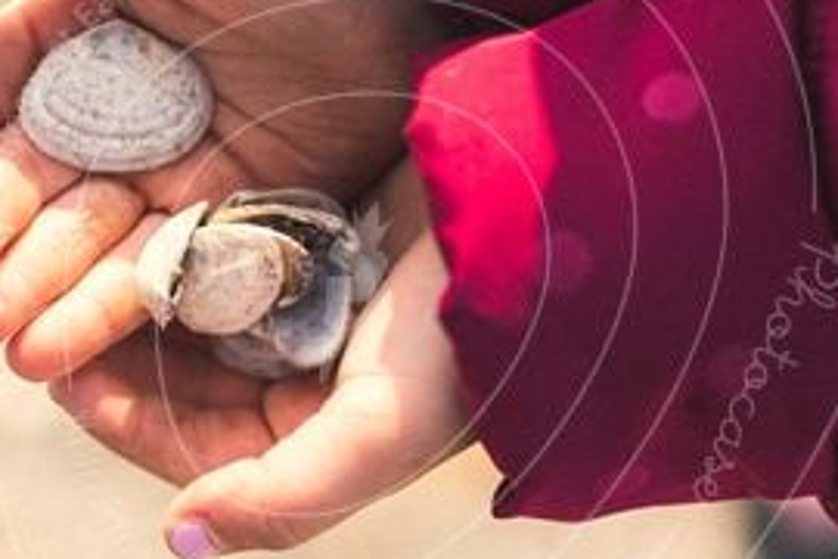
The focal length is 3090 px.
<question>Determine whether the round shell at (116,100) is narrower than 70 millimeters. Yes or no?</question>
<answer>yes</answer>
